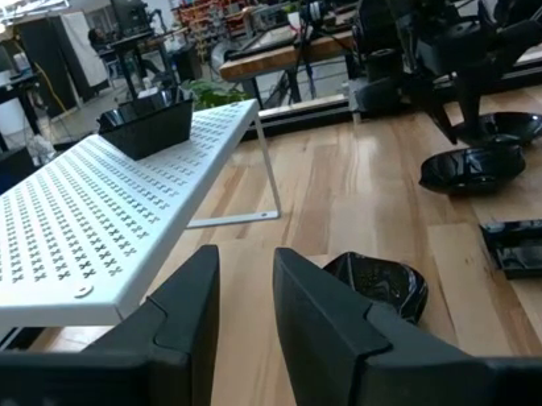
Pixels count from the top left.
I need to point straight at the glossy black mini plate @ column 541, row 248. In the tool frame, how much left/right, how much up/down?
Move 23.5 centimeters to the right and 9.1 centimeters down.
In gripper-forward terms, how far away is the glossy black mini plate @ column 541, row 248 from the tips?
18.9 centimeters ahead.
